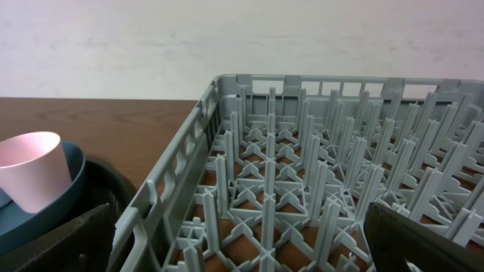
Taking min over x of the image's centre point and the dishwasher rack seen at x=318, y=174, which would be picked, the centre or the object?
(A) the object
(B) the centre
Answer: B
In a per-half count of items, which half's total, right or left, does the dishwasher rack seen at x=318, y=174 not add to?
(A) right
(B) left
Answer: B
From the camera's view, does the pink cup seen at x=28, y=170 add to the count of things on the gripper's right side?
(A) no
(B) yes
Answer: A
